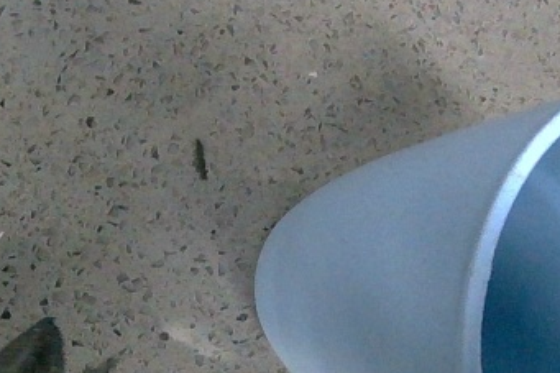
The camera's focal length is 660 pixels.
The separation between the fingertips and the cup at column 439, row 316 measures 1 inch.
